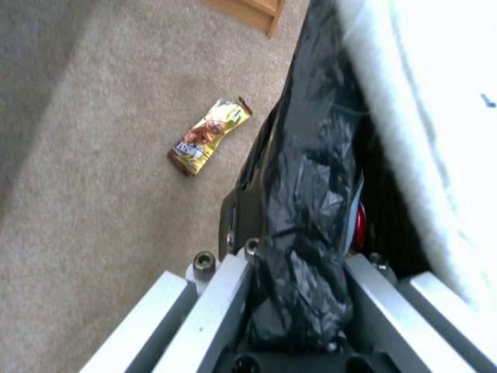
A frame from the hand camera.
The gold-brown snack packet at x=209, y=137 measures 63 mm across.
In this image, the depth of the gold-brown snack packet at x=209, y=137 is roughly 560 mm.
